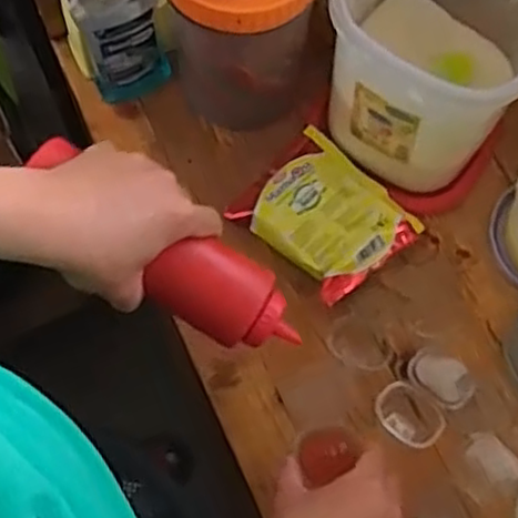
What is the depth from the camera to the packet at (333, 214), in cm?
67.4
